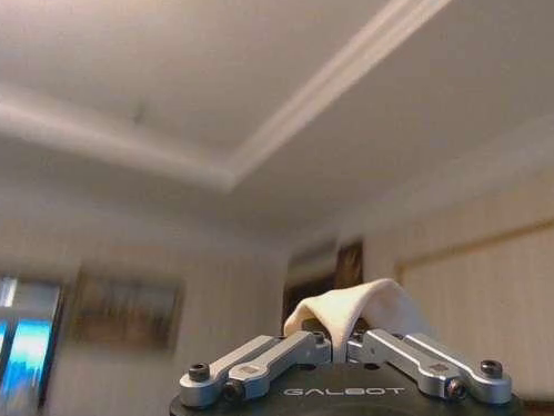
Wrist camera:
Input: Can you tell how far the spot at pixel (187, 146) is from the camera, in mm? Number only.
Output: 2869
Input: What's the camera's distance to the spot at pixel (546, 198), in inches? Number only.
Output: 81.1
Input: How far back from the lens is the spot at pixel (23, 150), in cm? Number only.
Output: 277.8
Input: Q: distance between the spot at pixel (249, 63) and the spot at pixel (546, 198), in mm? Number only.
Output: 1584
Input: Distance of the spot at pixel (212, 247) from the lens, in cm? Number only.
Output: 398.7
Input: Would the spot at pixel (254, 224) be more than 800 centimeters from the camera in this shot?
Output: No
